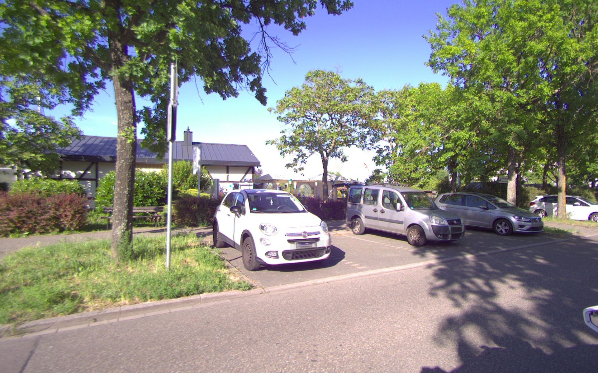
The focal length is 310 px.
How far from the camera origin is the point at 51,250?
6827 mm

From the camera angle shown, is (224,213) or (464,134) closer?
(224,213)

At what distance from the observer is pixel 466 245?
29.3 feet

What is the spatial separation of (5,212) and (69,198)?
152 centimetres

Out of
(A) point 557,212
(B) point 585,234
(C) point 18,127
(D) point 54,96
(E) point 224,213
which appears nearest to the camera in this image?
(E) point 224,213

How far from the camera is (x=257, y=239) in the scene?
5.74 m

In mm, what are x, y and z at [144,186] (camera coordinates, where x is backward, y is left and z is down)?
(-12515, 6406, -77)

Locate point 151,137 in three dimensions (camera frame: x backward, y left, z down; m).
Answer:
(-8.09, 3.94, -1.31)

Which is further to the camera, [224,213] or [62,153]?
[62,153]

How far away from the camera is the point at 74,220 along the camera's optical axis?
986 centimetres

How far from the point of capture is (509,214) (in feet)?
38.0

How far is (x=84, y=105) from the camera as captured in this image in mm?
8144

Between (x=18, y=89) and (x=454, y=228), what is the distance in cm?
1737

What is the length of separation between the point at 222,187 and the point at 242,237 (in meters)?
12.5

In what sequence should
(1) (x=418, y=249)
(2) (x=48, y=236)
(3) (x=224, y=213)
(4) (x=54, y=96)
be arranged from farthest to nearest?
(4) (x=54, y=96)
(2) (x=48, y=236)
(1) (x=418, y=249)
(3) (x=224, y=213)

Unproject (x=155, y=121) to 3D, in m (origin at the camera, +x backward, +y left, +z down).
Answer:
(-8.30, 3.95, -1.76)

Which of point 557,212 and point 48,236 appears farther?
point 557,212

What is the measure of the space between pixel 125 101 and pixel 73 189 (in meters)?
8.75

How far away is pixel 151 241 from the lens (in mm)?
8083

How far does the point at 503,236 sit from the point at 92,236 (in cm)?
1336

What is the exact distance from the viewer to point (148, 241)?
810 centimetres

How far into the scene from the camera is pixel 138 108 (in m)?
8.27

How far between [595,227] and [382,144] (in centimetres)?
1293
